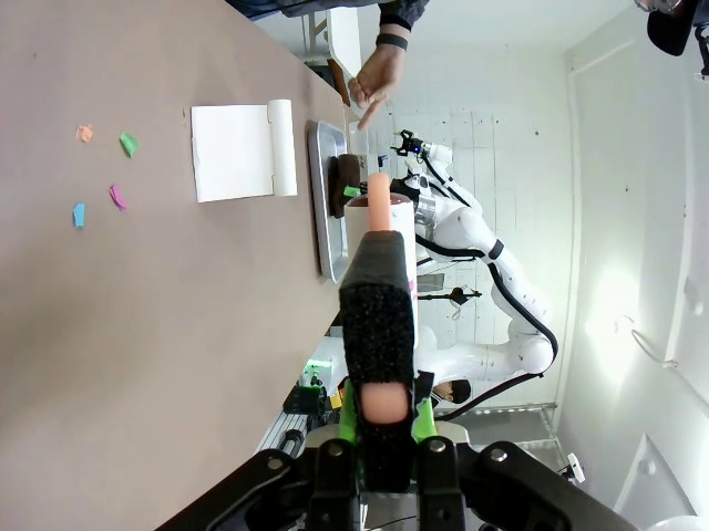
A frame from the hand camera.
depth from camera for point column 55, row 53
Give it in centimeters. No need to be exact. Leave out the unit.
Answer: 19
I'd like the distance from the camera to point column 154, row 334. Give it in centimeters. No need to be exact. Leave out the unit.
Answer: 32
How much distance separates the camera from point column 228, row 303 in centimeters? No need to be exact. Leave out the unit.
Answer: 46
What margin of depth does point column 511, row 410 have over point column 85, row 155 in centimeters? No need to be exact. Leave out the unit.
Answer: 395
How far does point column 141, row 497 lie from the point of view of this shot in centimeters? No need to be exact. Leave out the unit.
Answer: 27
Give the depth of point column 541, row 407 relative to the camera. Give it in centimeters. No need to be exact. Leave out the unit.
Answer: 408
